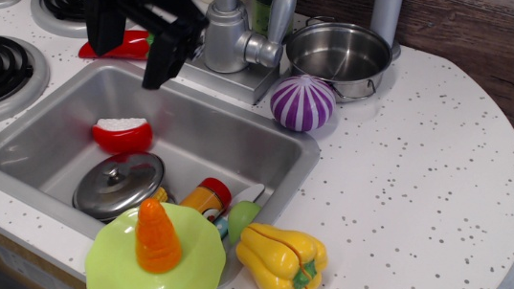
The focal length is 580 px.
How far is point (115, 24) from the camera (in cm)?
41.4
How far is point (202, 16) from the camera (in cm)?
36.5
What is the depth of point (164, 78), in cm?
40.8
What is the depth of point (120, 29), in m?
0.423
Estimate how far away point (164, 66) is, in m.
0.381
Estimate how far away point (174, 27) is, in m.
0.369
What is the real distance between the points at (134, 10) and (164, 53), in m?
0.037
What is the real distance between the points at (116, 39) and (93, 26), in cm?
3.1
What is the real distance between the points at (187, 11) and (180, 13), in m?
0.006
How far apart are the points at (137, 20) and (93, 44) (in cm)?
4.4
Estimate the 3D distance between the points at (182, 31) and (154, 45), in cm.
2.1
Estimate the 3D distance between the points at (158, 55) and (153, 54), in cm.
0.4
